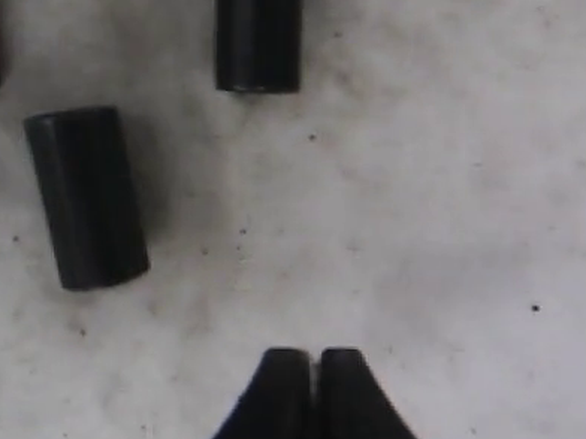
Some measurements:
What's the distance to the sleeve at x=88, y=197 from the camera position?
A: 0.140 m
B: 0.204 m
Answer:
A
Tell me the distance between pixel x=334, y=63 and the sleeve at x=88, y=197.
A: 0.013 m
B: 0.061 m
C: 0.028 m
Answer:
B
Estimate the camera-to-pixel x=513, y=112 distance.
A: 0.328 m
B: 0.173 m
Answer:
B
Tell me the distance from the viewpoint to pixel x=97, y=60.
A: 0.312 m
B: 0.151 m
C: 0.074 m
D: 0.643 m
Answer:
B
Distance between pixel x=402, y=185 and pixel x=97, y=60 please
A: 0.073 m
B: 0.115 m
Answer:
A
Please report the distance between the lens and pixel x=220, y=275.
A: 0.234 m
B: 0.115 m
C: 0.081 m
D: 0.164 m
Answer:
D
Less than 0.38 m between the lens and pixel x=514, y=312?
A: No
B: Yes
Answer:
B
